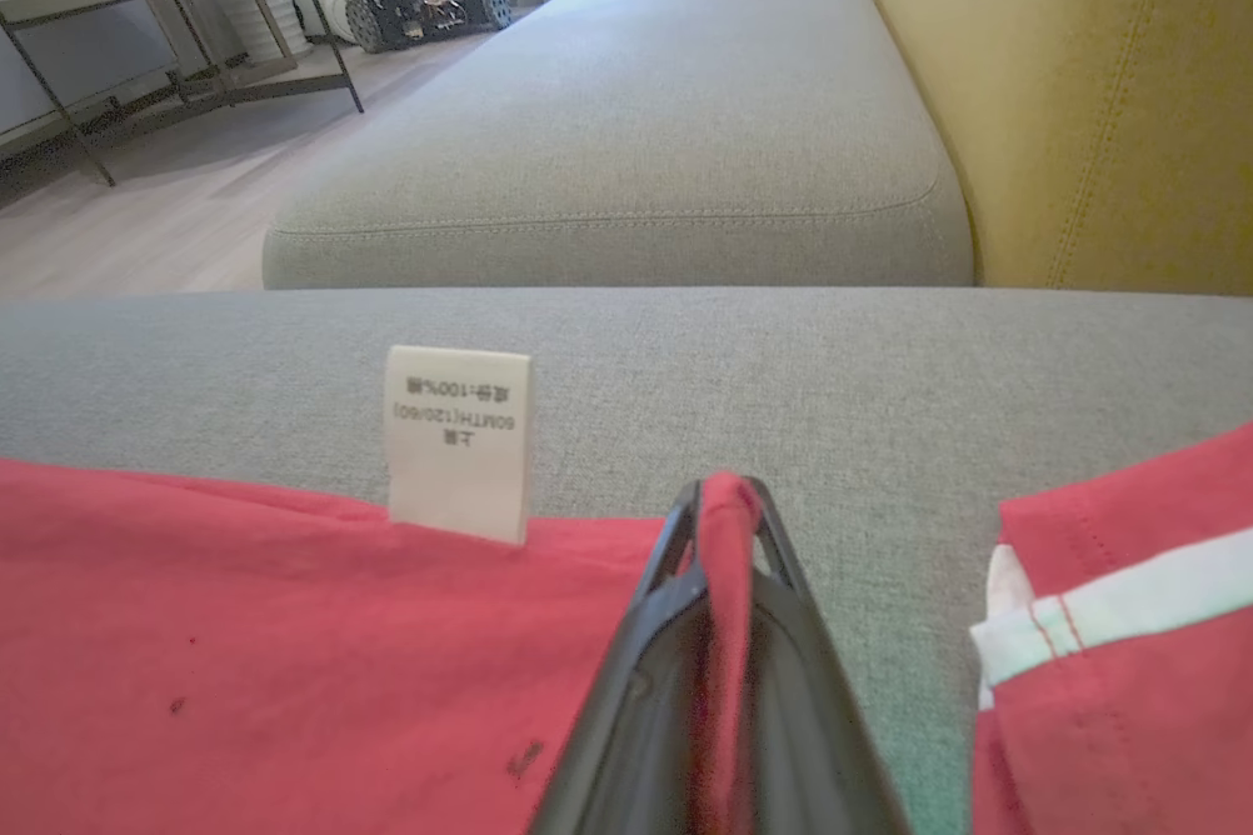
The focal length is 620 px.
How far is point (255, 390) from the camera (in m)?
0.227
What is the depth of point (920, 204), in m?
0.422
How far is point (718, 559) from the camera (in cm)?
8.0
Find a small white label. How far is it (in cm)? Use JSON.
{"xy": [459, 444], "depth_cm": 10.4}
